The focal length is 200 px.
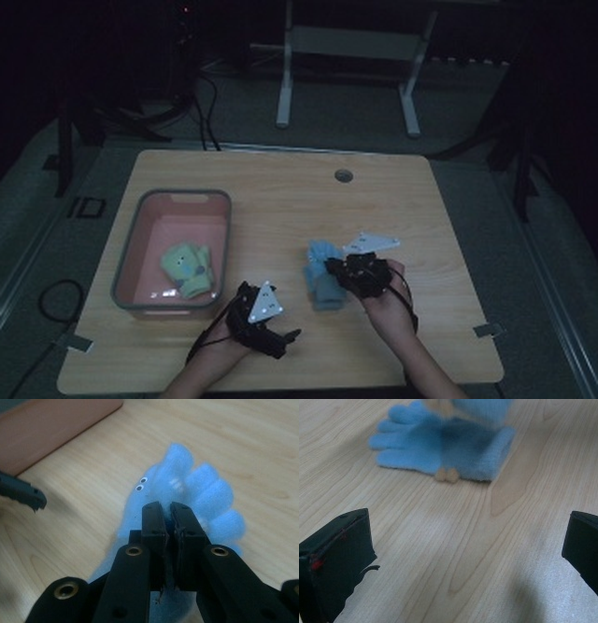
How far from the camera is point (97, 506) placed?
0.22 m

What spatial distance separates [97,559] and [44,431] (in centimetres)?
16.8

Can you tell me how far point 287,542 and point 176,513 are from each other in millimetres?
158

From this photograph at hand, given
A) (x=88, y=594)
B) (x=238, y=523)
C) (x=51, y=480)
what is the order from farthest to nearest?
(x=51, y=480) > (x=238, y=523) > (x=88, y=594)

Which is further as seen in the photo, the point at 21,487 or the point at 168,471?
the point at 21,487

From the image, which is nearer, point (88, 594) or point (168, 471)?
point (88, 594)

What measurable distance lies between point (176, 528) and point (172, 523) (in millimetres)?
12

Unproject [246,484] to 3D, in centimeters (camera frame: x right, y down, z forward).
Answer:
(11.0, -3.0, 23.3)

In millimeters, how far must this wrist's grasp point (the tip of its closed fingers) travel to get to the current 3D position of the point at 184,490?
33

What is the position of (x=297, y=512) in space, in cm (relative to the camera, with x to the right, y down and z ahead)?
(15.3, 0.1, 21.3)

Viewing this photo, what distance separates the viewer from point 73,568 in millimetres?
185

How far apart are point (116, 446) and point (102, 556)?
0.493 ft

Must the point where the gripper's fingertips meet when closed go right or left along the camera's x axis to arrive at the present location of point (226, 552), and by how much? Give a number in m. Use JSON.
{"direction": "right", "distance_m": 0.021}

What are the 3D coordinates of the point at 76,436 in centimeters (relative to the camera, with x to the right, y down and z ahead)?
(-10.4, -10.6, 28.3)

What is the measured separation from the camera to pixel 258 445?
0.27 m

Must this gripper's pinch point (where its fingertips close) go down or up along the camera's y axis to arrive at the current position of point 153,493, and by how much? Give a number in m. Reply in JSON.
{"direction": "up", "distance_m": 0.018}

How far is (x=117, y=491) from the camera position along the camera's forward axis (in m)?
0.23

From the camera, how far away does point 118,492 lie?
0.23m

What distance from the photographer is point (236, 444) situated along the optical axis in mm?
269

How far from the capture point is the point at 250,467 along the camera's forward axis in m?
0.25

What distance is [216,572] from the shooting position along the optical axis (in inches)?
2.42

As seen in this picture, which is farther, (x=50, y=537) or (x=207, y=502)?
(x=50, y=537)

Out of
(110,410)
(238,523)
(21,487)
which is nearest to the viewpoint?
(238,523)

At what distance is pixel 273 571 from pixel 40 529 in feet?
0.74

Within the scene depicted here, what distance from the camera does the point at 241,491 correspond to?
0.747 feet

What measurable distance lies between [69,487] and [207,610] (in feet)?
0.69

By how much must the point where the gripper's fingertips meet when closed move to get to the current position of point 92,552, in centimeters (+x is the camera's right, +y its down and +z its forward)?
(-6.0, 3.3, 8.1)
